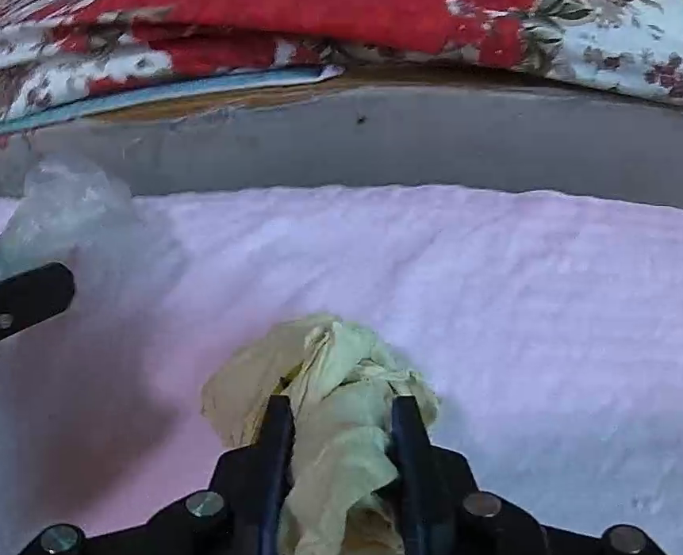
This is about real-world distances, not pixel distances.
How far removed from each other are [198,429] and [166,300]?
6.5 centimetres

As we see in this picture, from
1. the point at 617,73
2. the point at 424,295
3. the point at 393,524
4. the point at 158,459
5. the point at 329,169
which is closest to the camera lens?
the point at 393,524

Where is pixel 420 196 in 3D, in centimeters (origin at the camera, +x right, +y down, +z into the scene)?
(3.6, -3.7, 21.9)

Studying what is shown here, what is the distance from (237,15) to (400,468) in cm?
24.7

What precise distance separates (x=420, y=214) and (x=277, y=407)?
4.97 inches

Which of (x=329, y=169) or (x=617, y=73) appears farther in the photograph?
(x=329, y=169)

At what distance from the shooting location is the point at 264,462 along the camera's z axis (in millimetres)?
90

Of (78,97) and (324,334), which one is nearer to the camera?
(324,334)

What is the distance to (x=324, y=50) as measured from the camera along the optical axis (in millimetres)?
245

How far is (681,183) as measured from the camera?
238 millimetres

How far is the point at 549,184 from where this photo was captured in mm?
251

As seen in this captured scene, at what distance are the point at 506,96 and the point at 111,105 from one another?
0.787 feet

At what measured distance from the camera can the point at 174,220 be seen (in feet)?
0.77

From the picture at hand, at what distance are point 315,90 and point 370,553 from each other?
0.755 feet

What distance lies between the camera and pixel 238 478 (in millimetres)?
86

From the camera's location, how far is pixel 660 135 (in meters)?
0.22

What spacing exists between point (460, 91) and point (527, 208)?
0.08 metres

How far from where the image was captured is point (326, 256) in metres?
0.20

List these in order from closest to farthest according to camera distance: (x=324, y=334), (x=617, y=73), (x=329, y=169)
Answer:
(x=324, y=334), (x=617, y=73), (x=329, y=169)

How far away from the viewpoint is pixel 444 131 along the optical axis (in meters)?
0.25

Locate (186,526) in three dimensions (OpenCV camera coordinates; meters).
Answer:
(-0.025, 0.041, 0.070)

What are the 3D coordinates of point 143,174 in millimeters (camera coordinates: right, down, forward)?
(-130, -68, 298)

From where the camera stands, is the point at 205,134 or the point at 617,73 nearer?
the point at 617,73
